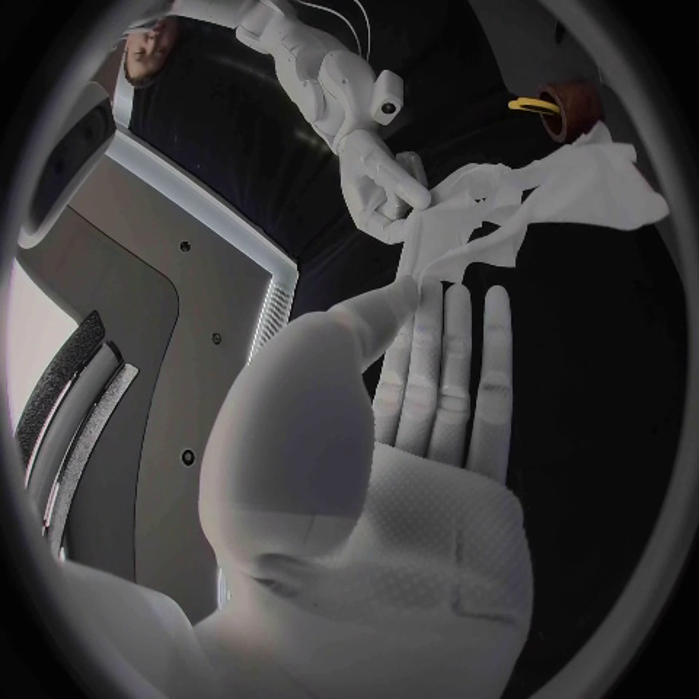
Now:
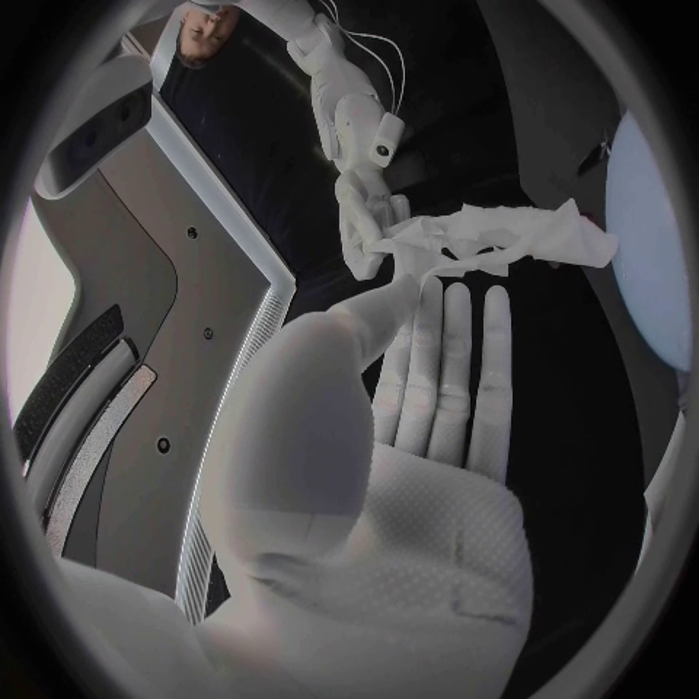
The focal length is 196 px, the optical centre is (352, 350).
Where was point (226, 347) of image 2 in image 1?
[236, 348]
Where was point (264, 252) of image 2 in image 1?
[260, 246]
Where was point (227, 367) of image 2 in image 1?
[240, 367]
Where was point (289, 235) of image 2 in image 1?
[282, 222]
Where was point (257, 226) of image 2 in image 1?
[248, 223]
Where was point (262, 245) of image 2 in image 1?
[257, 240]
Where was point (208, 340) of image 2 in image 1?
[217, 344]
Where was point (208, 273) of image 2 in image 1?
[207, 280]
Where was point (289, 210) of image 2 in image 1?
[276, 197]
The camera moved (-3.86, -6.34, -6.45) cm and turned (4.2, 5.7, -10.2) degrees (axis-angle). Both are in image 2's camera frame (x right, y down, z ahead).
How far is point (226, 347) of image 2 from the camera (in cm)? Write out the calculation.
In image 1: (236, 348)
Lens distortion: too large to triangulate
Depth by eye ≈ 122.9 cm
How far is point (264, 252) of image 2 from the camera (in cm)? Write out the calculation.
In image 1: (260, 246)
Lens distortion: too large to triangulate
Depth by eye ≈ 149.3 cm
